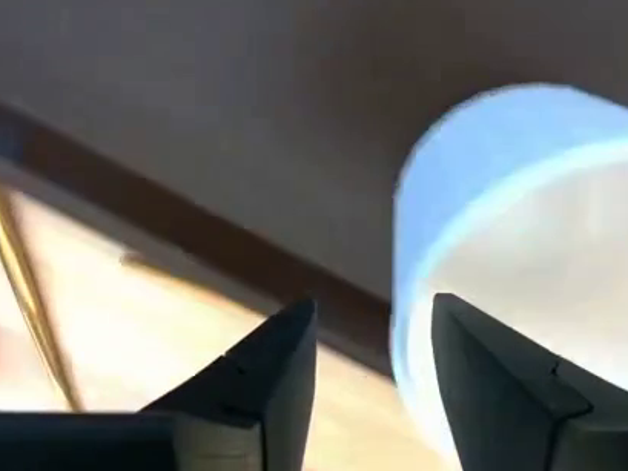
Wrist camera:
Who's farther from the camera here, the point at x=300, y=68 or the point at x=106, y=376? The point at x=106, y=376
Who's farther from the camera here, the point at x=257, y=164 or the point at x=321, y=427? The point at x=321, y=427
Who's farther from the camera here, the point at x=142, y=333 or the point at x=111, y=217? The point at x=142, y=333
